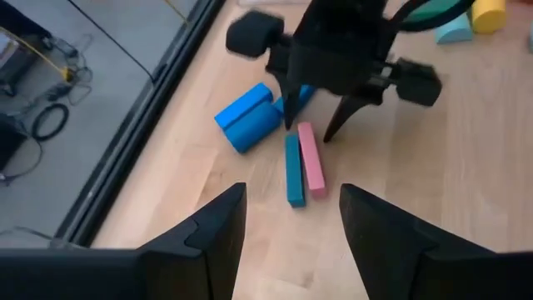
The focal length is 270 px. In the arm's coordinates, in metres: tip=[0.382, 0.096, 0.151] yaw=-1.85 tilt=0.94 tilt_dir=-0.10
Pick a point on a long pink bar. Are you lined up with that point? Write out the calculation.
Long pink bar: pixel (306, 136)
Where the gripper would land if lowered straight down: (324, 265)
Gap right in the picture ≈ -0.003 m
Gap up in the picture ≈ 0.118 m
Picture right, in the arm's axes = (cos(yaw), sin(yaw)) = (cos(-1.85), sin(-1.85)) = (-0.276, -0.961)
Picture up, in the arm's axes = (-sin(yaw), cos(yaw)) = (0.961, -0.276)
Move = gap right × picture right + gap up × picture up = -0.003 × (-0.276, -0.961) + 0.118 × (0.961, -0.276) = (0.114, -0.030) m
New position = tip + move = (0.382, 0.096) + (0.114, -0.030) = (0.496, 0.066) m
Length of the move = √(0.114² + (-0.030)²) = 0.118 m
Lined up (within 0.02 m)? 0.118 ≥ 0.02, so no
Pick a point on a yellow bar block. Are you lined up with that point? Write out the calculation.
Yellow bar block: pixel (495, 20)
Where the gripper would land if lowered straight down: (324, 265)
Gap right in the picture ≈ 0.211 m
Gap up in the picture ≈ 0.231 m
Picture right, in the arm's axes = (cos(yaw), sin(yaw)) = (cos(-1.85), sin(-1.85)) = (-0.276, -0.961)
Picture up, in the arm's axes = (-sin(yaw), cos(yaw)) = (0.961, -0.276)
Move = gap right × picture right + gap up × picture up = 0.211 × (-0.276, -0.961) + 0.231 × (0.961, -0.276) = (0.164, -0.267) m
New position = tip + move = (0.382, 0.096) + (0.164, -0.267) = (0.546, -0.171) m
Length of the move = √(0.164² + (-0.267)²) = 0.313 m
Lined up (within 0.02 m)? 0.313 ≥ 0.02, so no
